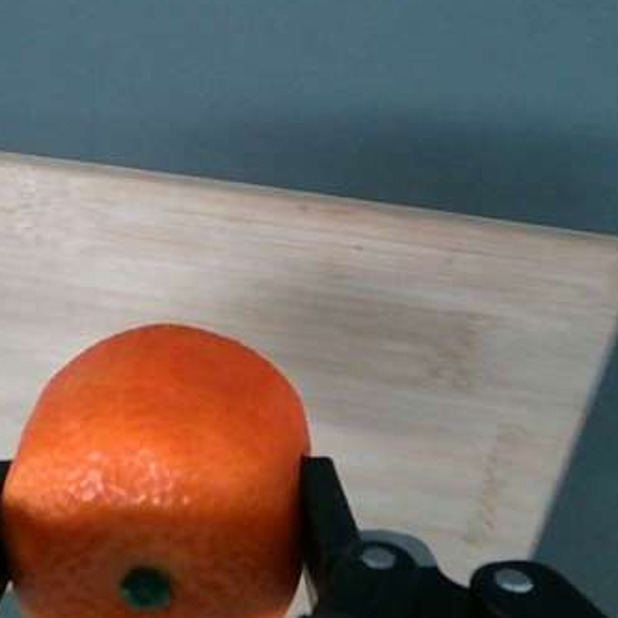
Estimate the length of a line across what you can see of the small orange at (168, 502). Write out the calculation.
Physical span ≈ 5.7 cm
Opposite edges: (5, 490), (298, 512)
Span in pixels = √((298 − 5)² + (512 − 490)²) = 294 px
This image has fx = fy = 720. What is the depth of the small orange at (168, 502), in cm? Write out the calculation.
Depth = focal length × physical span / span in pixels = 720 × 5.7 / 294 = 14.0 cm
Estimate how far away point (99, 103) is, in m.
0.29
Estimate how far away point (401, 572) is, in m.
0.11
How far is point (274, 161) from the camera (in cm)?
28.7
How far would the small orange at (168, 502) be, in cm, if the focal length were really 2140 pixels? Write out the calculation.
Depth = focal length × physical span / span in pixels = 2140 × 5.7 / 294 = 41.5 cm
